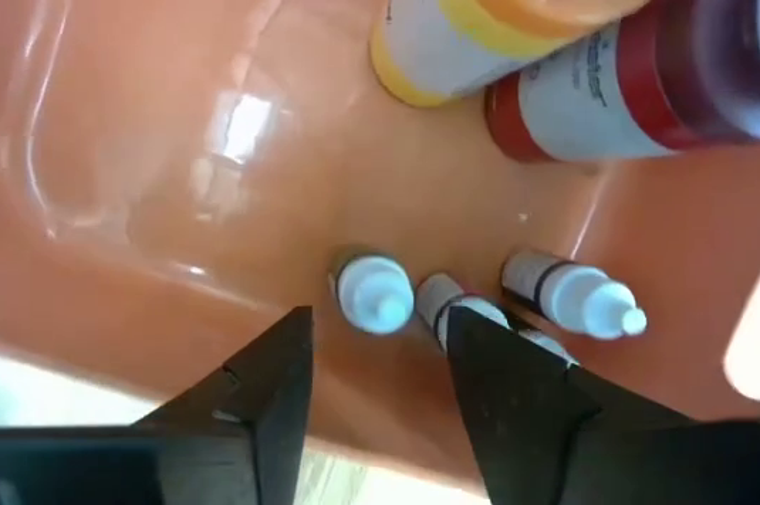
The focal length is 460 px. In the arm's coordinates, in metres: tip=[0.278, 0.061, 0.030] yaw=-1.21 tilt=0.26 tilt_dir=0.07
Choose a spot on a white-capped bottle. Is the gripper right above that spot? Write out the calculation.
White-capped bottle: at (567, 291)
Where the gripper would land: (390, 331)
Error right in the image ≈ 0.048 m
Error up in the image ≈ 0.008 m
Image right, in the arm's axes = (cos(yaw), sin(yaw)) = (cos(-1.21), sin(-1.21)) = (0.353, -0.936)
Image up, in the arm's axes = (-sin(yaw), cos(yaw)) = (0.936, 0.353)
Move = error right * image right + error up * image up = 0.048 * (0.353, -0.936) + 0.008 * (0.936, 0.353) = (0.024, -0.042) m
New position = tip + move = (0.278, 0.061) + (0.024, -0.042) = (0.302, 0.019) m
Distance to move = sqrt(0.024^2 + (-0.042)^2) = 0.048 m
Lined up (within 0.02 m)? 0.048 >= 0.02, so no
